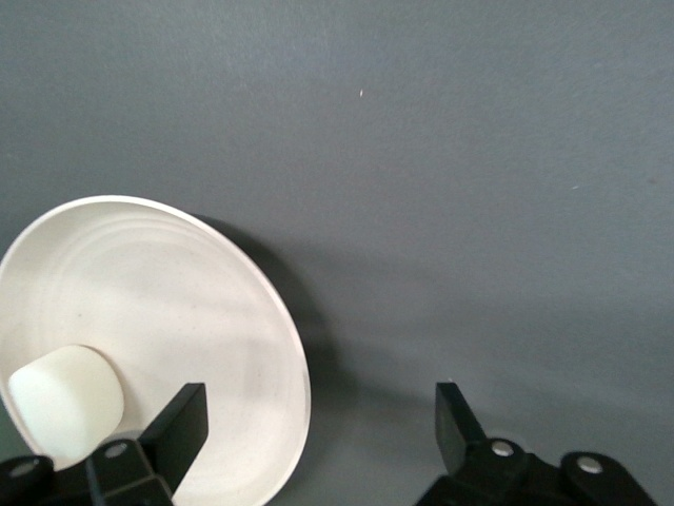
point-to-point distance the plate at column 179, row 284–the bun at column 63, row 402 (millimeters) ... 96
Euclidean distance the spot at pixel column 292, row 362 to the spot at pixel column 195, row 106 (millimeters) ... 147
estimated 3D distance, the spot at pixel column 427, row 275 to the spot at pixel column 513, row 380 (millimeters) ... 73
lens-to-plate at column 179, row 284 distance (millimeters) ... 234
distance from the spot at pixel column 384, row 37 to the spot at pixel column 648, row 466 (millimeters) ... 256
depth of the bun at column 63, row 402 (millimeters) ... 233
